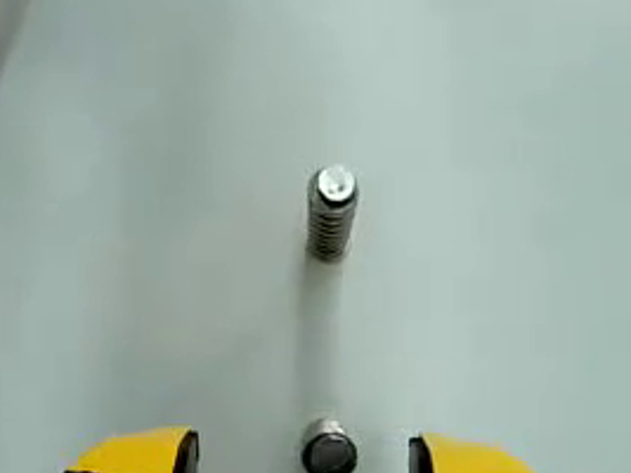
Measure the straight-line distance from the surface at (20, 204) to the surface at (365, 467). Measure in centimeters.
18.9 centimeters.
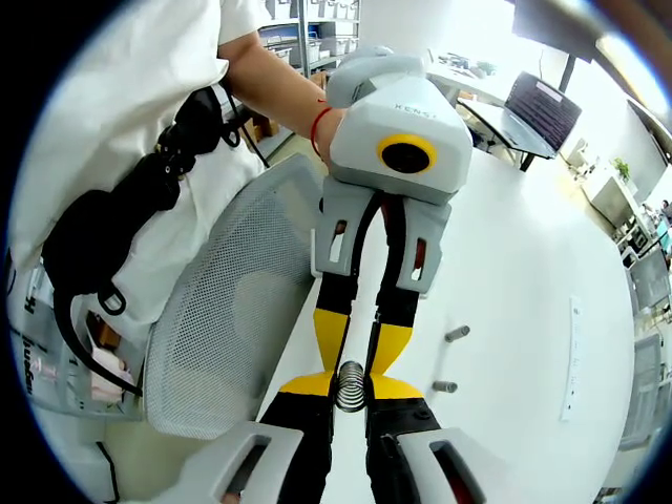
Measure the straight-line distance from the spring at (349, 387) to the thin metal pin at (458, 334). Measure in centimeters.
23.3 centimeters.
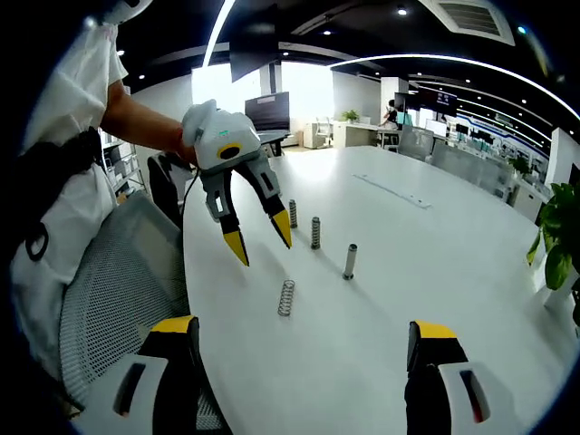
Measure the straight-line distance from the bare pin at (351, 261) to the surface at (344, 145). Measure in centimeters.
393.0 centimeters.
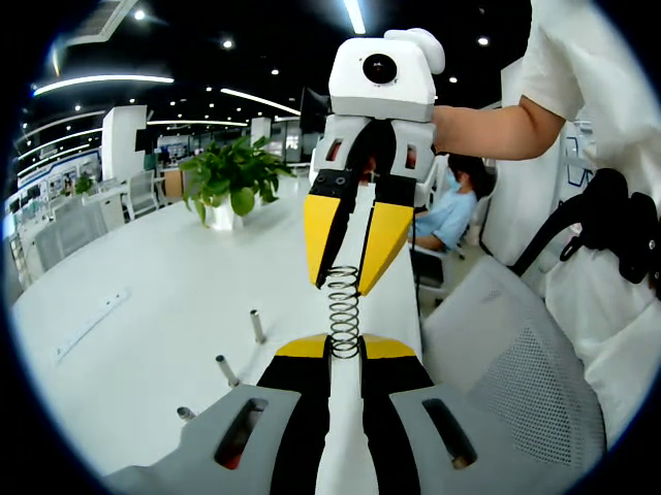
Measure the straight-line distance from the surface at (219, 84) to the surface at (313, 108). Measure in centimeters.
409.1 centimeters.
